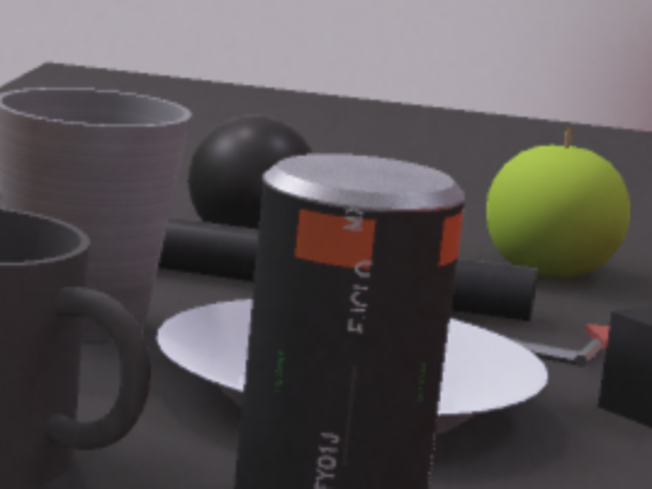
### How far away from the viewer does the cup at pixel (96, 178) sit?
Close to 90.8 cm.

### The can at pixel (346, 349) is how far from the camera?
The can at pixel (346, 349) sits about 71.2 cm away.

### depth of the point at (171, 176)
Somewhere near 93.3 cm.

